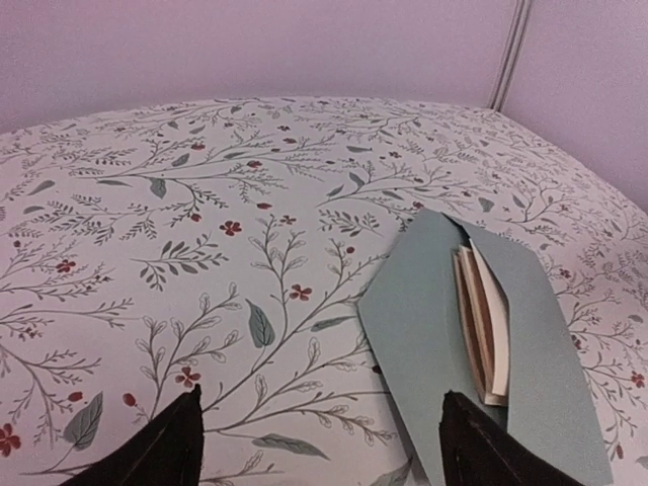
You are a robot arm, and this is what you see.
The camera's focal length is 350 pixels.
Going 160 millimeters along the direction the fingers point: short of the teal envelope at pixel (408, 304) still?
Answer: No
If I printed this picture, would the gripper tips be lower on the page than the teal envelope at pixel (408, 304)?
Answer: Yes
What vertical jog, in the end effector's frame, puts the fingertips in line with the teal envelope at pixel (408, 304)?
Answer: Down: 41 millimeters
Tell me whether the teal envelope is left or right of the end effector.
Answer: right
